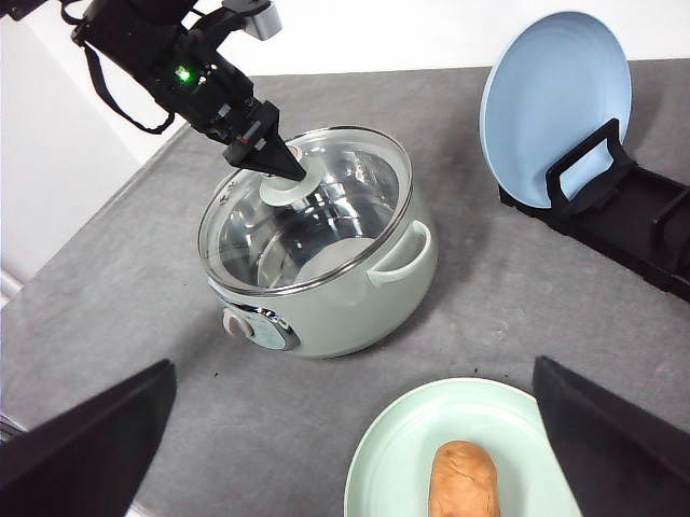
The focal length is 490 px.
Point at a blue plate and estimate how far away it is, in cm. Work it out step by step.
Position in the image: (559, 81)
Endpoints: (488, 164), (618, 42)
Apparent size = √((618 - 488)² + (164 - 42)²) = 178 px
Actual size ≈ 19.2 cm
Depth = focal length × actual size / apparent size = 490 × 19.2 / 178 = 52.9 cm
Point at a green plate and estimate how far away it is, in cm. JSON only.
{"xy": [482, 411], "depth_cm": 43.5}
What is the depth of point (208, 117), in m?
0.41
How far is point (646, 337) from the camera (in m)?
0.44
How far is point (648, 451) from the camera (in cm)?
8.0
